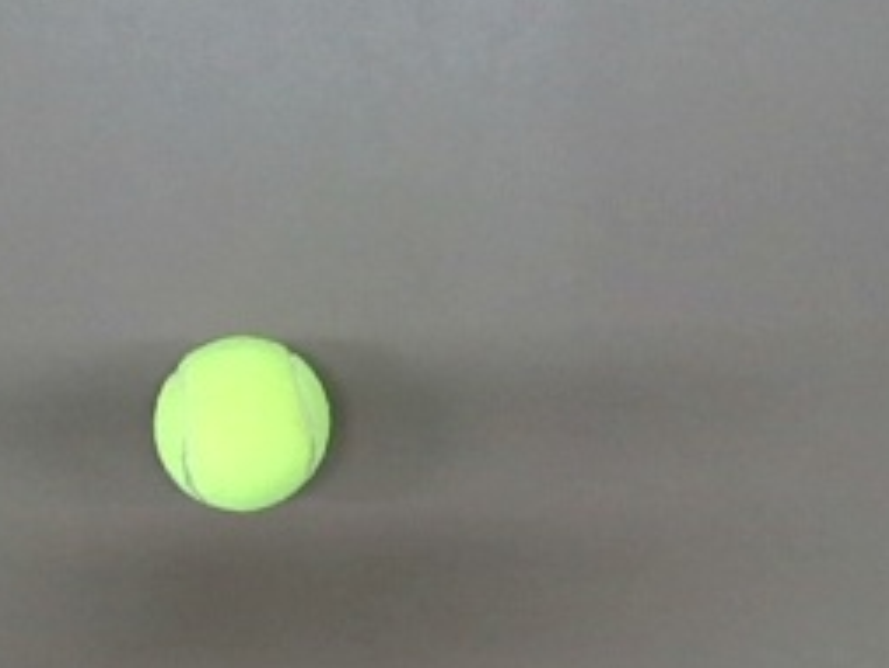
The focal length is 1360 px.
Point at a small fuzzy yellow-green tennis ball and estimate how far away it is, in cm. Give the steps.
Location: (243, 414)
Opposite edges: (155, 423), (330, 423)
Size in the image = 330 - 155 = 175 px
True size ≈ 6.3 cm
Distance = focal length * true size / size in the image = 1360 * 6.3 / 175 = 49.0 cm
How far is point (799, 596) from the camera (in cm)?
54.6
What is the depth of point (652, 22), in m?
0.513
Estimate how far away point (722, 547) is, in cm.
54.3
